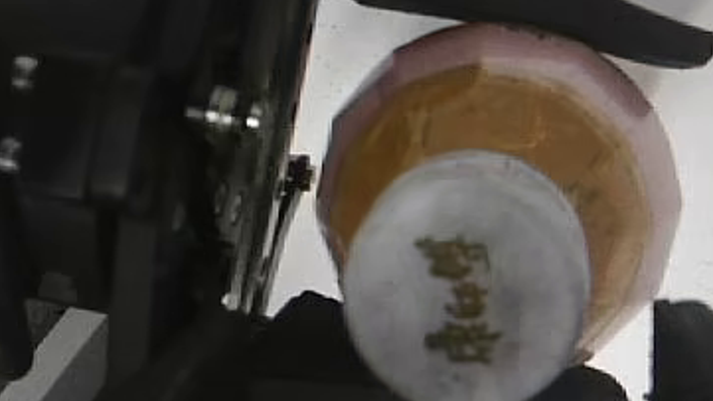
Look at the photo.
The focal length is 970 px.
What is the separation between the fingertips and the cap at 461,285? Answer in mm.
It's 17 millimeters.
